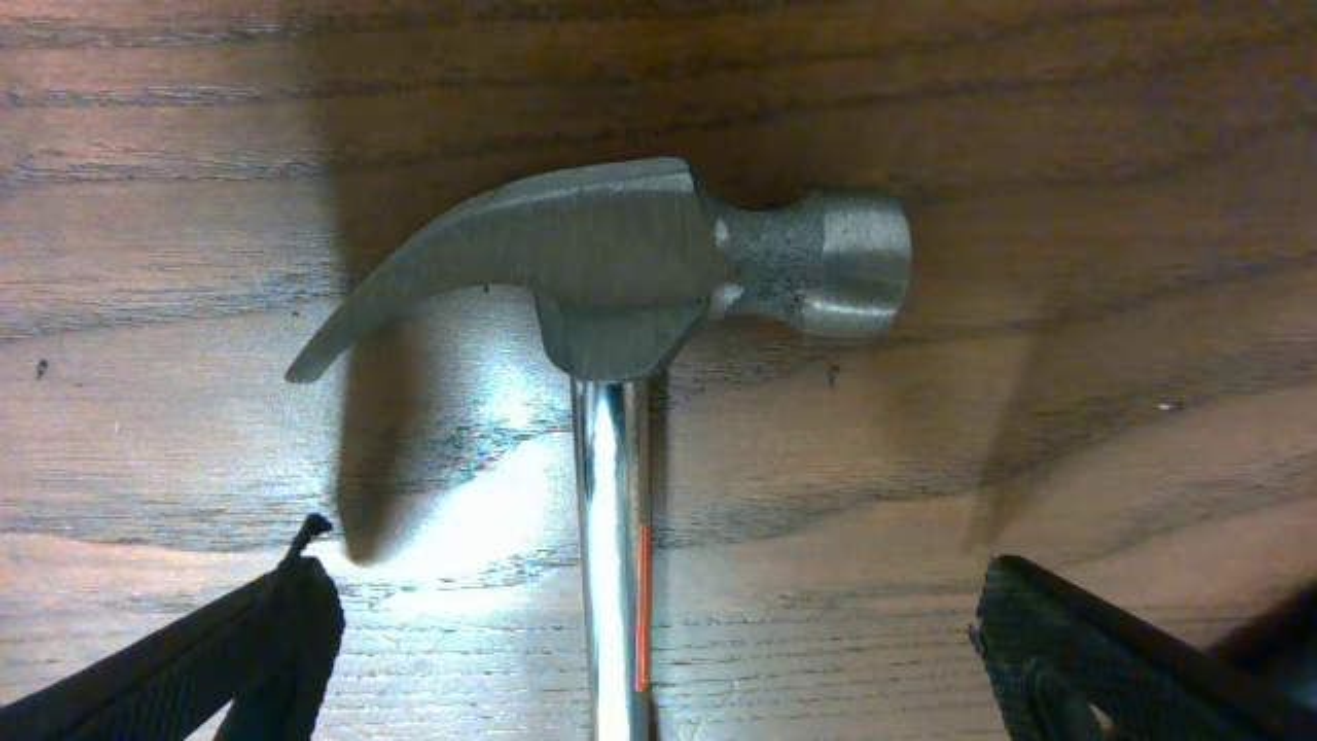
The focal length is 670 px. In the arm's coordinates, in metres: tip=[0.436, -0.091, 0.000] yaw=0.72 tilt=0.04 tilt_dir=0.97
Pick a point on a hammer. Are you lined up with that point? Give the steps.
Hammer: at (643, 260)
Where the gripper would land: (649, 578)
Gap right in the picture ≈ -0.001 m
Gap up in the picture ≈ 0.053 m
Picture right, in the arm's axes = (cos(yaw), sin(yaw)) = (cos(0.72), sin(0.72)) = (0.752, 0.659)
Picture up, in the arm's axes = (-sin(yaw), cos(yaw)) = (-0.659, 0.752)
Move = gap right × picture right + gap up × picture up = -0.001 × (0.752, 0.659) + 0.053 × (-0.659, 0.752) = (-0.036, 0.039) m
New position = tip + move = (0.436, -0.091) + (-0.036, 0.039) = (0.400, -0.052) m
Length of the move = √((-0.036)² + 0.039²) = 0.053 m
Lined up (within 0.02 m)? 0.053 ≥ 0.02, so no
